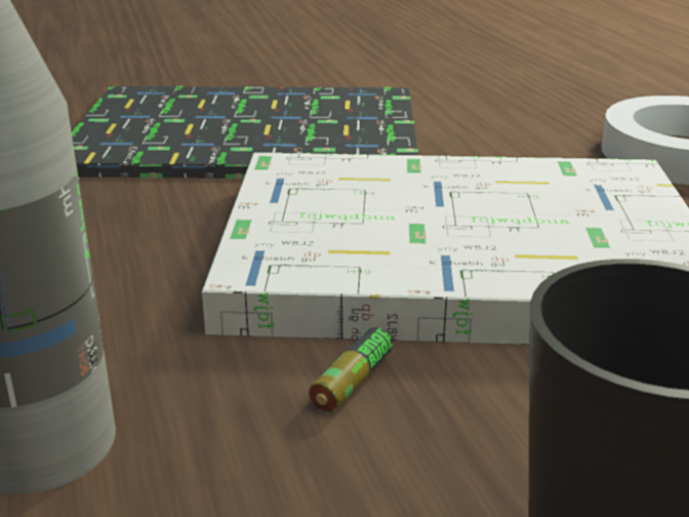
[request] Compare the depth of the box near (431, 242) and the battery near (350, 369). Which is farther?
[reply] The box.
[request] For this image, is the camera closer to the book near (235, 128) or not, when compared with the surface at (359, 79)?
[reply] Yes.
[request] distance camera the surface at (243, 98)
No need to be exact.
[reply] 28 inches.
